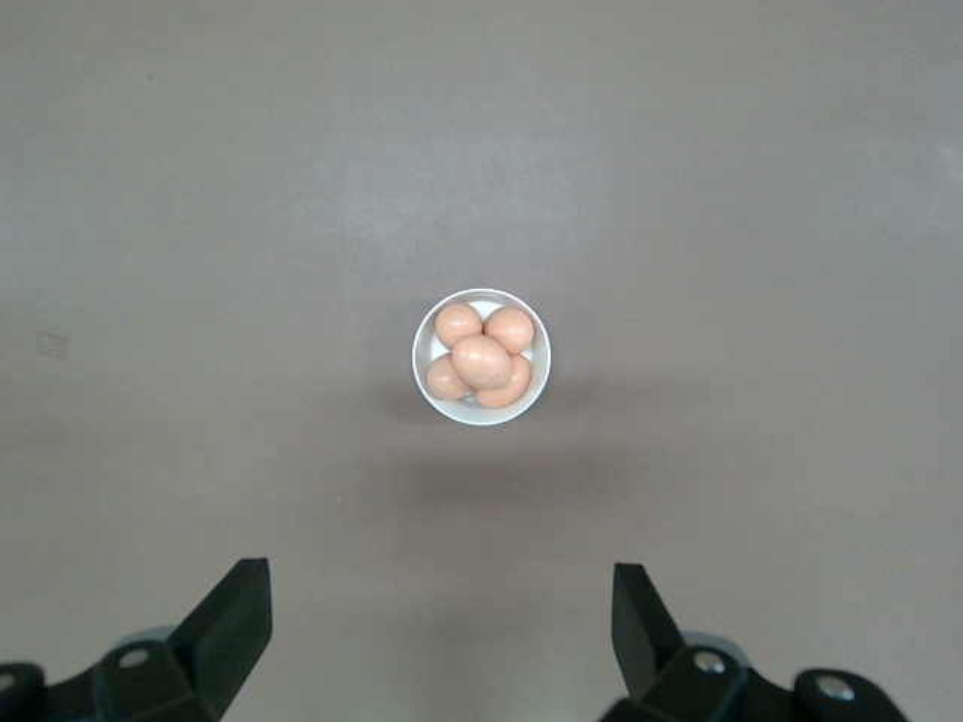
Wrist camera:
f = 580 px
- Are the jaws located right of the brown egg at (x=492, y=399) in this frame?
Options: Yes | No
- No
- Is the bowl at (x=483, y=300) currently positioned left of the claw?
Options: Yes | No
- No
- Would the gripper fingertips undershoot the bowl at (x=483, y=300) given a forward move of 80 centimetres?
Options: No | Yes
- No
